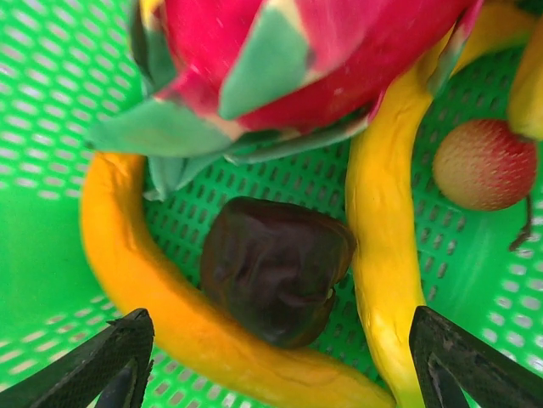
Out of the pink dragon fruit seen at (x=296, y=59) and the dark maroon fruit seen at (x=277, y=280), the one positioned closer to the gripper's fingertips is the dark maroon fruit.
toward the pink lychee, the camera-relative depth direction for the pink dragon fruit seen at (x=296, y=59): farther
Direction to move the gripper sideways, away from the pink lychee: left.
